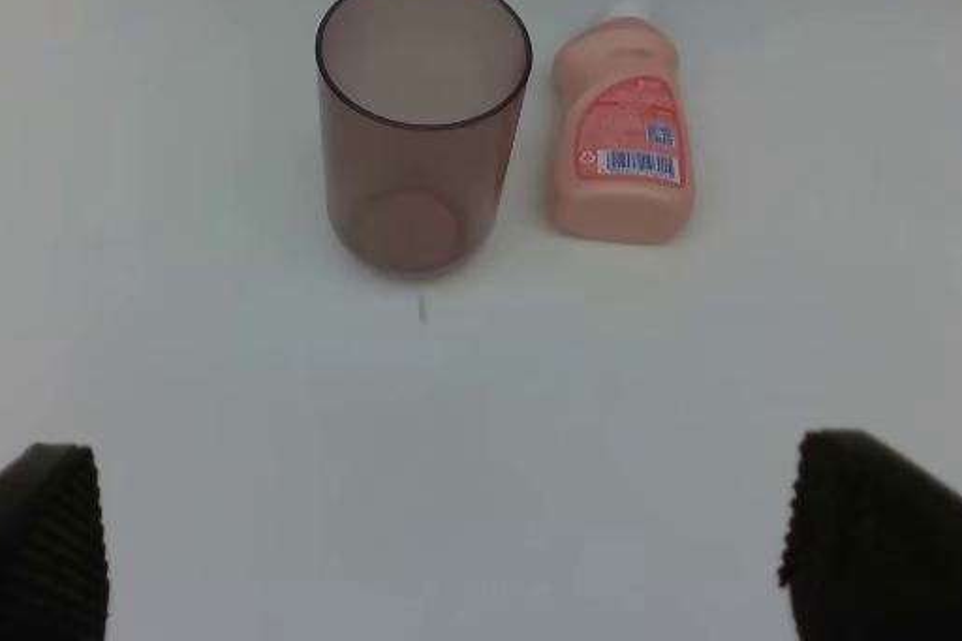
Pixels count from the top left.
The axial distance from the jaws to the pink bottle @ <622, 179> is 283 mm.
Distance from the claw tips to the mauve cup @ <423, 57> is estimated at 264 mm.
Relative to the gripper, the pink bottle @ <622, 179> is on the right.
